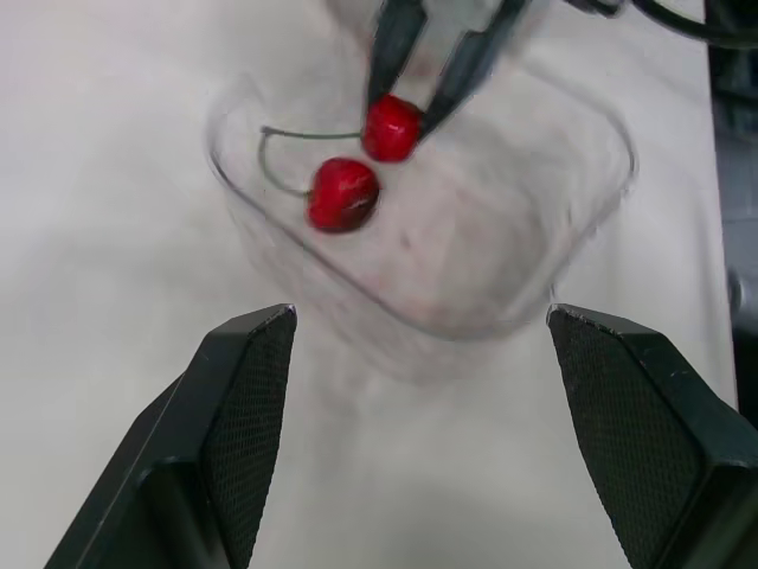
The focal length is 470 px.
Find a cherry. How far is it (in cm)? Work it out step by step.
Position in the image: (393, 121)
Endpoints: (384, 161), (399, 99)
Span in pixels = sqrt((399 - 384)**2 + (161 - 99)**2) = 64 px
Real span ~ 2.6 cm
Depth = focal length * real span / span in pixels = 470 * 2.6 / 64 = 19.1 cm
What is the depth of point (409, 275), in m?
0.250
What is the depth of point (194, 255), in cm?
24.1
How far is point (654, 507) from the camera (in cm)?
6.5
